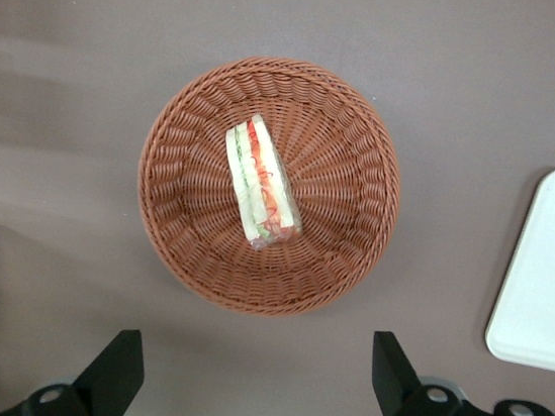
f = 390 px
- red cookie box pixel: not in view
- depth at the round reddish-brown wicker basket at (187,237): 48.7 centimeters
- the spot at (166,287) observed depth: 52.5 centimeters
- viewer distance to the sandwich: 38.9 centimeters
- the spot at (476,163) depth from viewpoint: 47.5 centimeters
